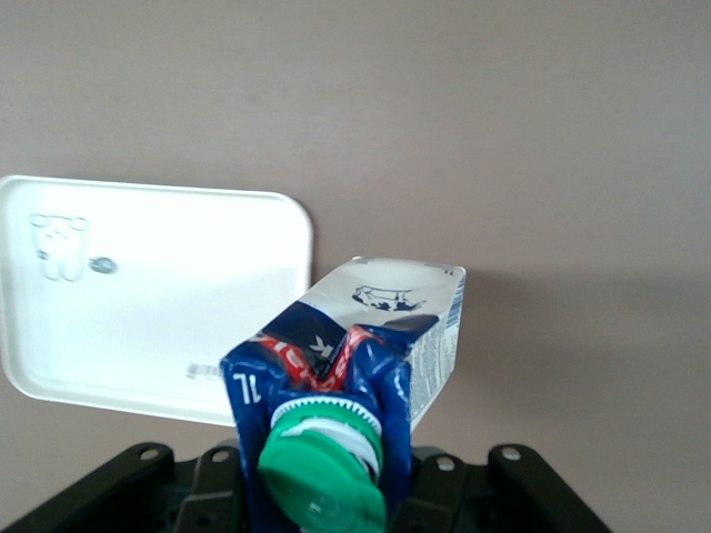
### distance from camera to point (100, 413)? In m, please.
About 0.438 m from the camera.

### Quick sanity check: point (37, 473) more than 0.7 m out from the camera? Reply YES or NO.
NO.

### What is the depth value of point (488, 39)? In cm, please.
I'd estimate 33.1 cm.

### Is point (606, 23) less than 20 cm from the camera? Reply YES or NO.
NO.

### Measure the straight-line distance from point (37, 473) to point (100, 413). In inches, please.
It's about 4.4 in.

